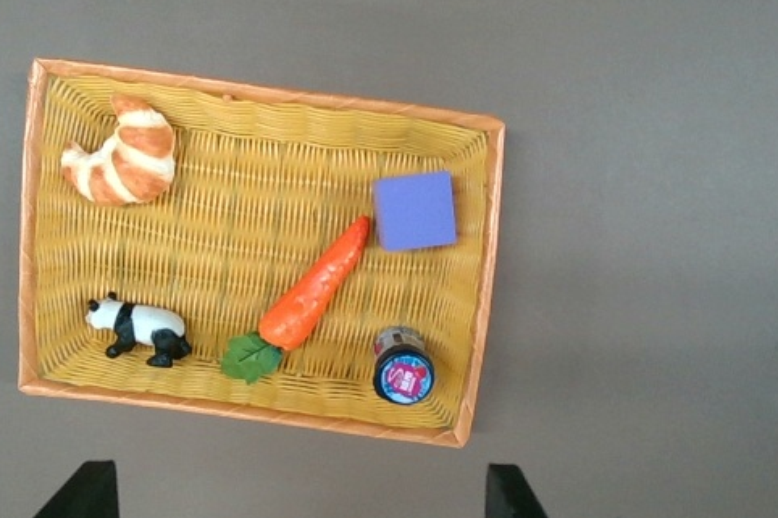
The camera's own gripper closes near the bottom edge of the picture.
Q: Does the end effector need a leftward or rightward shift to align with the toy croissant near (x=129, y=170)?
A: left
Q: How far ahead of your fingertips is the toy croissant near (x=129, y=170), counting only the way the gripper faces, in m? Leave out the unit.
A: 0.374
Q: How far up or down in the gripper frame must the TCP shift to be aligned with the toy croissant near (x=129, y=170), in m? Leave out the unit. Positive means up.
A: 0.110
